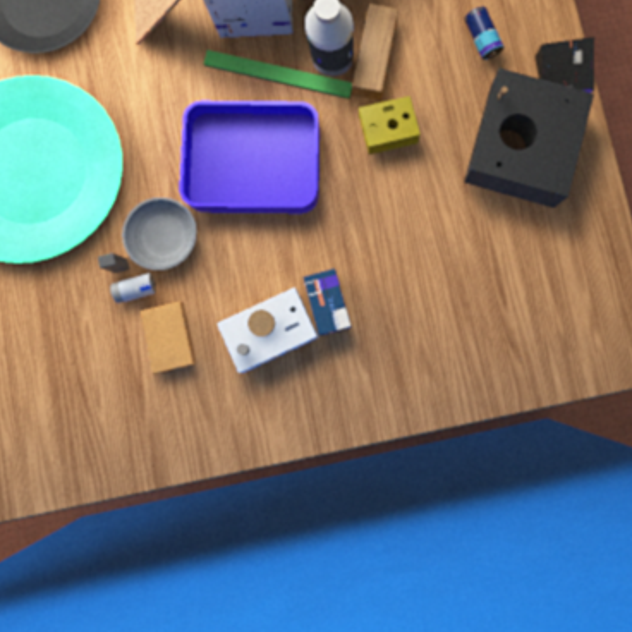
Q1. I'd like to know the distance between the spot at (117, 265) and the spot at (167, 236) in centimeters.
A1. 7.6 centimetres.

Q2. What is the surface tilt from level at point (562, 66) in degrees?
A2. 32 deg.

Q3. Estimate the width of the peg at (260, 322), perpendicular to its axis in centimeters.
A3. 3.3 centimetres.

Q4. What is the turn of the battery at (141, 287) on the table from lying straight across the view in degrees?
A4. 15 deg.

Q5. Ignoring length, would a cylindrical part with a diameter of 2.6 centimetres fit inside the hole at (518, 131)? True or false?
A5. True.

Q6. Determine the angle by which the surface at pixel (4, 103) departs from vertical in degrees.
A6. 72 deg.

